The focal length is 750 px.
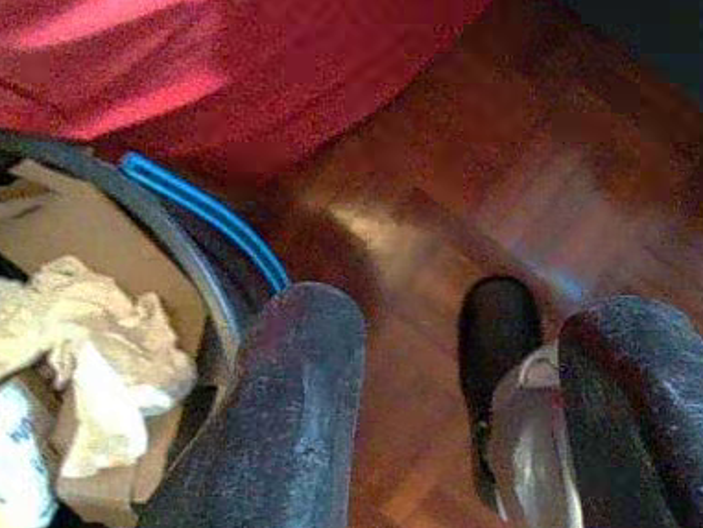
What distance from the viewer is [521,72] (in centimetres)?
61.6

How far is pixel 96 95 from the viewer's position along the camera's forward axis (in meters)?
0.358

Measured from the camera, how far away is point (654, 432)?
0.067 m

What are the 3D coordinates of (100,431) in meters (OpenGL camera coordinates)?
(-0.150, -0.100, -0.452)

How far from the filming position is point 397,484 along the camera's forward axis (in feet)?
2.107

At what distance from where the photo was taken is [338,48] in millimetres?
483

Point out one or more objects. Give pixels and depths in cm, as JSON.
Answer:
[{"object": "wooden parquet floor", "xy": [552, 198], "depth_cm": 61.6}]

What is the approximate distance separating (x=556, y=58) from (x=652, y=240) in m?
0.172

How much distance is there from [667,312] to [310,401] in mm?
47

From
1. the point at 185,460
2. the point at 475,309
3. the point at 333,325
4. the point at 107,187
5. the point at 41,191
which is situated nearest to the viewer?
the point at 185,460

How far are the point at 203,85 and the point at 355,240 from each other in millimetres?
262

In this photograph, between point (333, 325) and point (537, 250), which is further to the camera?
point (537, 250)

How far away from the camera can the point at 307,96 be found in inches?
19.65

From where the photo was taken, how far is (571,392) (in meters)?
0.098

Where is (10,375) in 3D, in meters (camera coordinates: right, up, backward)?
(-0.244, -0.081, -0.546)

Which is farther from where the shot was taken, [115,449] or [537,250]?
[537,250]

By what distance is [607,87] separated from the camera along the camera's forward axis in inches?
23.79

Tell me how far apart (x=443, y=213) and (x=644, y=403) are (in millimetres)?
567
